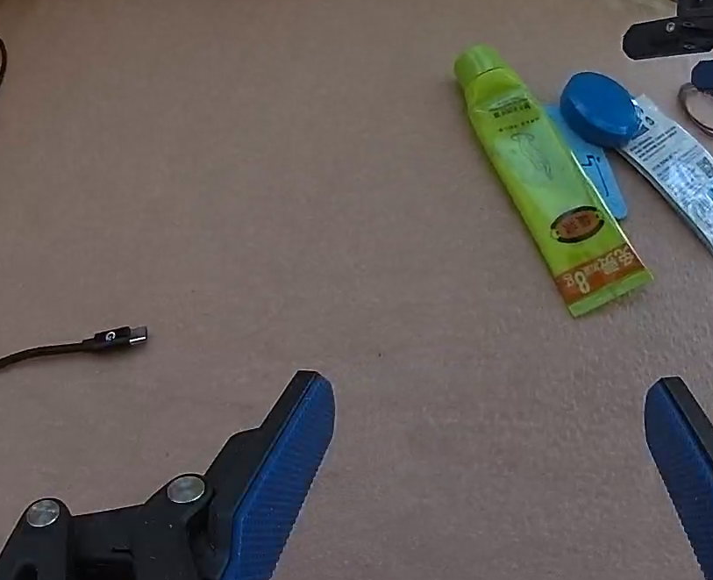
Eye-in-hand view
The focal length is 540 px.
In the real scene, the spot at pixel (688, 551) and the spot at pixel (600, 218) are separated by 16.5 centimetres, point to point.
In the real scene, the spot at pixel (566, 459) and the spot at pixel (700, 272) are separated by 13.3 centimetres, point to point.
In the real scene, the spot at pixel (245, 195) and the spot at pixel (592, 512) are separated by 20.9 centimetres, point to point.
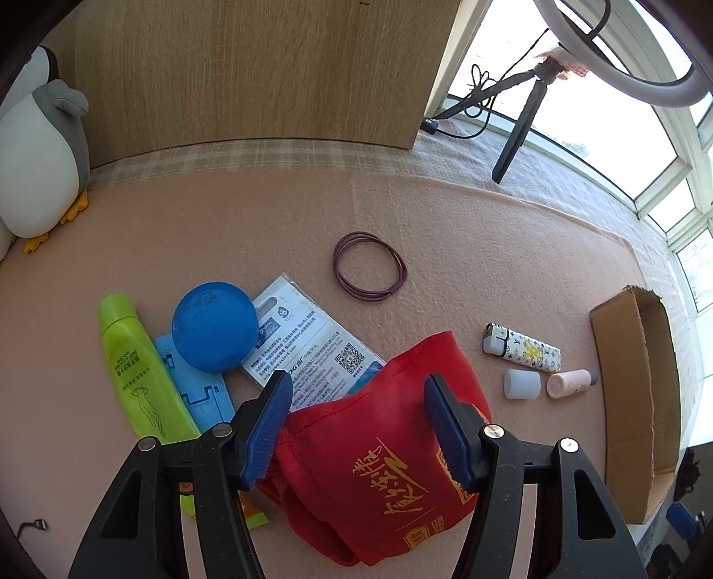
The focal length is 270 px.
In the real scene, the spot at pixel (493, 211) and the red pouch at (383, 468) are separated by 26.2 centimetres, point to point.
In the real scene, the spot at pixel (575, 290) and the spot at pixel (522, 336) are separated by 13.9 centimetres, point to point.
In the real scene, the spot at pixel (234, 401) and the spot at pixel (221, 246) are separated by 10.5 centimetres, point to point.
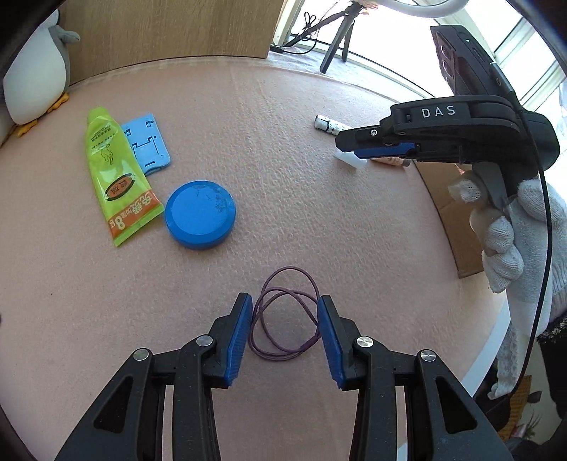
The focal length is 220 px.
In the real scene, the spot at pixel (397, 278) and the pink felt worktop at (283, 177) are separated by 14.2 centimetres, point to point.
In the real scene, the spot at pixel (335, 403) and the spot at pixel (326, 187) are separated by 18.6 centimetres, point to point.
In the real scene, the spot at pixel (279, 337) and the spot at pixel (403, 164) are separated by 26.8 centimetres, point to point.
